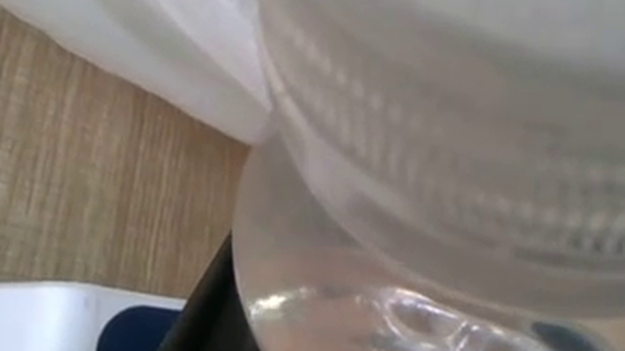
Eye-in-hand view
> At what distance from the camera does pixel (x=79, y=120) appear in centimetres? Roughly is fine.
22 cm
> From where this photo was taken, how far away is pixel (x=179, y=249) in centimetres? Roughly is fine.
24 cm
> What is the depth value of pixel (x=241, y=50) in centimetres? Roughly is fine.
19 cm
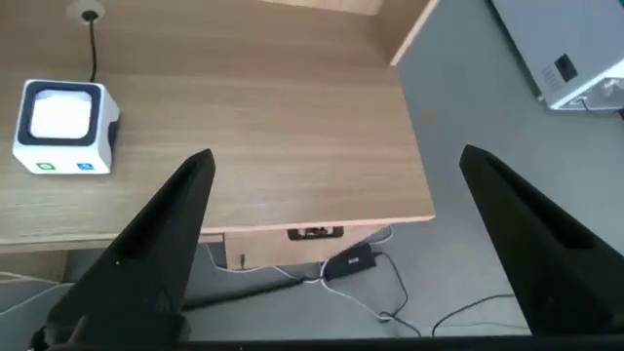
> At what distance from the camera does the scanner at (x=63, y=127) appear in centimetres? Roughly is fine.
39 cm
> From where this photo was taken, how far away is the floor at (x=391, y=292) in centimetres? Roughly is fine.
124 cm
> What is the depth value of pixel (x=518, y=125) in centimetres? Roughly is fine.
182 cm
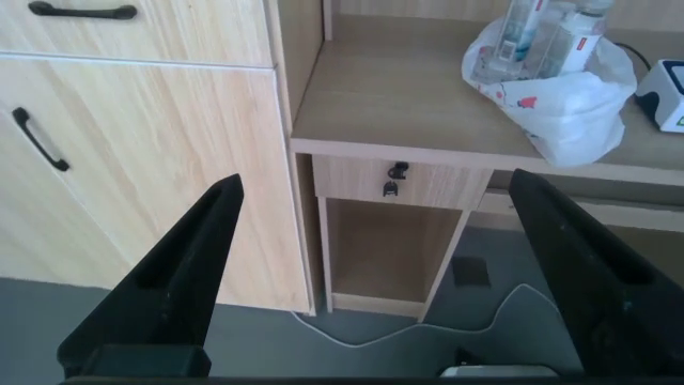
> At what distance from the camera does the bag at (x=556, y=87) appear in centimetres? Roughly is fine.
43 cm
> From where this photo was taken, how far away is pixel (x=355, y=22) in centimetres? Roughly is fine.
72 cm
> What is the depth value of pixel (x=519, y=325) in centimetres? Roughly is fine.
95 cm
